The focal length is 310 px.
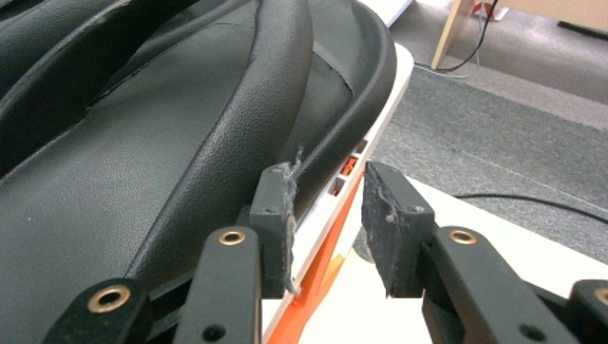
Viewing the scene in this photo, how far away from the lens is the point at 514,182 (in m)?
1.105

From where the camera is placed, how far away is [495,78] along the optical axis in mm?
1424

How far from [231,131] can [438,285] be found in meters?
0.080

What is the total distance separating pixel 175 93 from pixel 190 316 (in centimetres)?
14.0

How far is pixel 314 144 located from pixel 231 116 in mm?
38

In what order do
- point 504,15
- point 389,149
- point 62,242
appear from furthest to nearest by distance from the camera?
point 504,15, point 389,149, point 62,242

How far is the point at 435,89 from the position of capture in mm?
1390

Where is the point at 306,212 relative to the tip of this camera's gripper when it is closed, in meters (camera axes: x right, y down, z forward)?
(-0.008, 0.010, 0.016)

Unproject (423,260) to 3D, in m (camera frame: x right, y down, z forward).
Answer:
(0.028, 0.021, 0.072)

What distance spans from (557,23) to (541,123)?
82.2cm

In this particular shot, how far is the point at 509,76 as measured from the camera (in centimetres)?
142.7

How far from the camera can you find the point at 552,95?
1353 mm

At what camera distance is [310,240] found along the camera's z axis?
0.124 m

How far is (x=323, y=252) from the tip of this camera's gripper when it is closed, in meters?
0.052

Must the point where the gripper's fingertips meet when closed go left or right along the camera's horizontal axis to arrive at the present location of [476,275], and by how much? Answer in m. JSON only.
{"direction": "right", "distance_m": 0.023}

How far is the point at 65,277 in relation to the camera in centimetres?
12.0

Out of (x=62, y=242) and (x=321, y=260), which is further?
(x=321, y=260)

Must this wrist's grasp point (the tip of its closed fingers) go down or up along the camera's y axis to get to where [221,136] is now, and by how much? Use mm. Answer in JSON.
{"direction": "up", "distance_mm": 19}

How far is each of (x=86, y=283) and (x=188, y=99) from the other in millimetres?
94

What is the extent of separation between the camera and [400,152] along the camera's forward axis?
1.197 metres

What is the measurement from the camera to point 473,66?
1.471 m

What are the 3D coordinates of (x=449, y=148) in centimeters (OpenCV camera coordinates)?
(56.5, -9.0, 120.1)

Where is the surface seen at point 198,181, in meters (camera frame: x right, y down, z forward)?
(-0.035, 0.003, 0.105)

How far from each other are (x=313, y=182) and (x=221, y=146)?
40 mm

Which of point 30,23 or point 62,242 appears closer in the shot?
point 62,242

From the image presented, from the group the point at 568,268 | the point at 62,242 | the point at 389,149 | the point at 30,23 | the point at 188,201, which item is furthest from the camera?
the point at 389,149

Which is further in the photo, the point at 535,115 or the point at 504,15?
the point at 504,15
